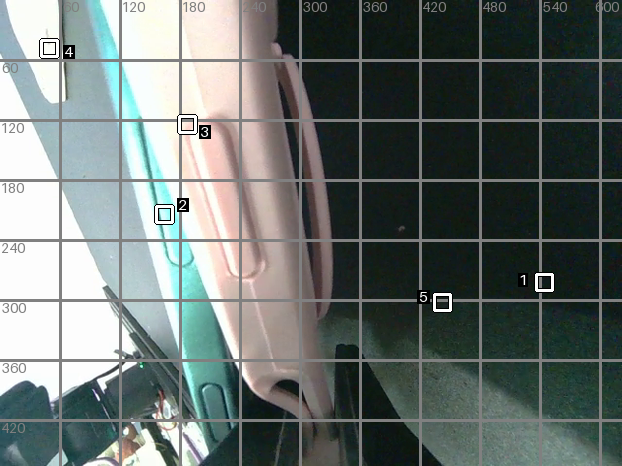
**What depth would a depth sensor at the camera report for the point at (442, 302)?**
3.3in.

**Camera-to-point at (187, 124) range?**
1.7in.

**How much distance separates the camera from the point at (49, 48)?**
9.9in.

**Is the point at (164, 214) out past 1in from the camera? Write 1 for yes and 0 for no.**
1

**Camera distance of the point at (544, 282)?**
2.5in.

